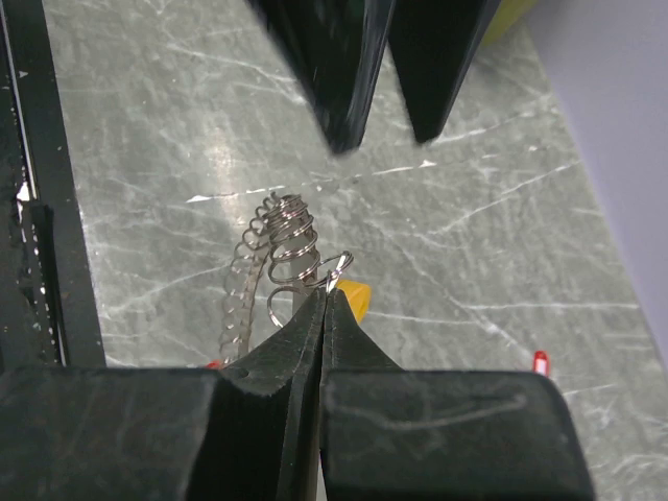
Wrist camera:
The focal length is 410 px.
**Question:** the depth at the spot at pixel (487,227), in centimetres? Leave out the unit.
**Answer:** 56.5

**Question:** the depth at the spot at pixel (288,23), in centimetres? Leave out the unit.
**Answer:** 14.9

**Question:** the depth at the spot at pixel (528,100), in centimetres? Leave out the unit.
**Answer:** 65.5

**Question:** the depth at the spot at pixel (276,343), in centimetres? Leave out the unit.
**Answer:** 9.4

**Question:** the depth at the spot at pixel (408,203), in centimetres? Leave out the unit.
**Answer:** 53.3

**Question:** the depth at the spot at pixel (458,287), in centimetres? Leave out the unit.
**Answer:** 52.5

